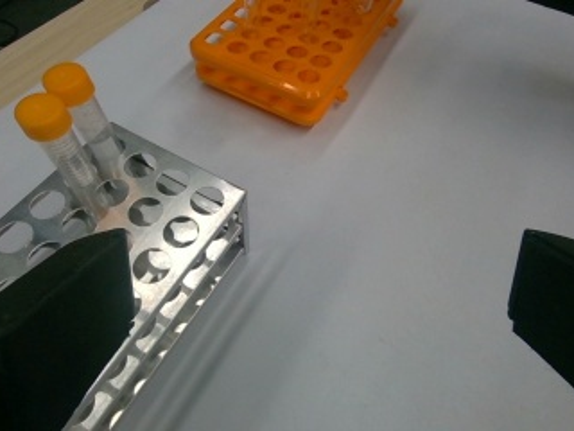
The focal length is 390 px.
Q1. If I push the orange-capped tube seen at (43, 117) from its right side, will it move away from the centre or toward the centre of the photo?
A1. away from the centre

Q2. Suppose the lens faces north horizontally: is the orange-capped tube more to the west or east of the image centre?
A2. west

